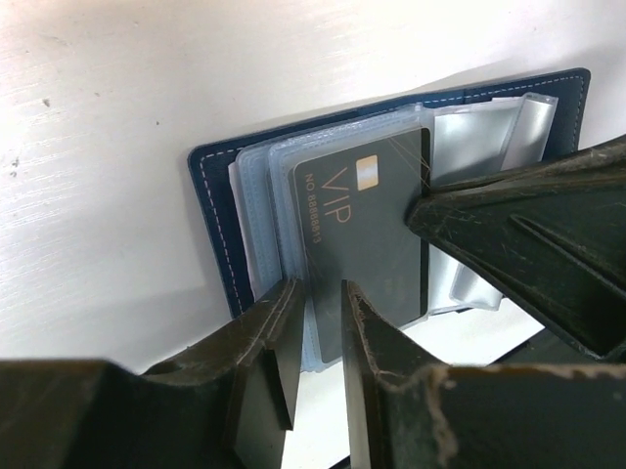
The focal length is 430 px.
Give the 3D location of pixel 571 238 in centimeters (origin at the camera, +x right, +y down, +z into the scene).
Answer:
(8.3, 0.1, 13.1)

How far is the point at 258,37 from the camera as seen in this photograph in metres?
0.12

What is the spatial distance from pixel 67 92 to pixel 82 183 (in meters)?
0.02

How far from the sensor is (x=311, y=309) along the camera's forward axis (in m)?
0.15

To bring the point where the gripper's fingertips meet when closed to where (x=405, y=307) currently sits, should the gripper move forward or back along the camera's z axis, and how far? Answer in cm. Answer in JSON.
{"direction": "forward", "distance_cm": 2.9}

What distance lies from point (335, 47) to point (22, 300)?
4.60 inches

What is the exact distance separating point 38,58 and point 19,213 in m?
0.04

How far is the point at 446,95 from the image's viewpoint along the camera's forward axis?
15.7 cm

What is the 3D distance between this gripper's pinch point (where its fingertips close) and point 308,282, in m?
0.004

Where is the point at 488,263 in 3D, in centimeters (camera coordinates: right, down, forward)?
(6.3, 1.0, 14.8)

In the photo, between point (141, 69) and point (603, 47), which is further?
point (603, 47)

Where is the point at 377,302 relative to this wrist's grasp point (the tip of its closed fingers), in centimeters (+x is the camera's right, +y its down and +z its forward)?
(2.3, 0.9, 2.0)

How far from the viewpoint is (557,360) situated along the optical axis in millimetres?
293

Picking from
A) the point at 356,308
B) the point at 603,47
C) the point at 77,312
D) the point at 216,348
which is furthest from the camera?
the point at 603,47

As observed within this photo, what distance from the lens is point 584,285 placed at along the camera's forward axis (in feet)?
0.44

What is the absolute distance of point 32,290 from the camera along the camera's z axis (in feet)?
0.40

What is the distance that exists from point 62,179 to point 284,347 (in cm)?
7.3

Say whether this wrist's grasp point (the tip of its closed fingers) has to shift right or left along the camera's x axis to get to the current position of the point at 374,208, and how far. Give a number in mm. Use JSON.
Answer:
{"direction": "right", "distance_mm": 19}

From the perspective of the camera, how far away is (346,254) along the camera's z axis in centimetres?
15.2

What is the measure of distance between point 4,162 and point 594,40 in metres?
0.23

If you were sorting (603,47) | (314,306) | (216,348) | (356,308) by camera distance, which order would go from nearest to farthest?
(216,348) → (356,308) → (314,306) → (603,47)

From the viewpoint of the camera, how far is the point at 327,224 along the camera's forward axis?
0.14 m

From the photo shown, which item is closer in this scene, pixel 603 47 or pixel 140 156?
pixel 140 156

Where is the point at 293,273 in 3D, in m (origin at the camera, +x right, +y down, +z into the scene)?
(-0.006, 0.013, 0.146)

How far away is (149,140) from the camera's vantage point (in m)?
0.12

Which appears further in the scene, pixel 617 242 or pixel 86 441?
pixel 617 242

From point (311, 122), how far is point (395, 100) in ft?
0.11
